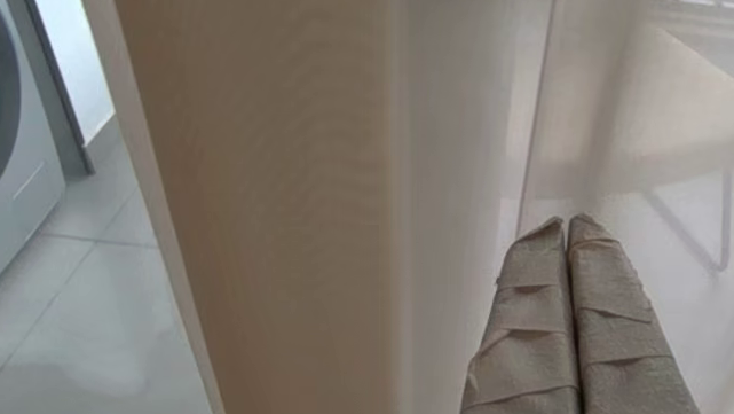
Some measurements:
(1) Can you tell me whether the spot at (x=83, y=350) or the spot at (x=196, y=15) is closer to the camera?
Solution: The spot at (x=196, y=15)
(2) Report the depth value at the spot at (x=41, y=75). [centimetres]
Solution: ~161.3 cm
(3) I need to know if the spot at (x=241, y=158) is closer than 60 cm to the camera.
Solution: Yes
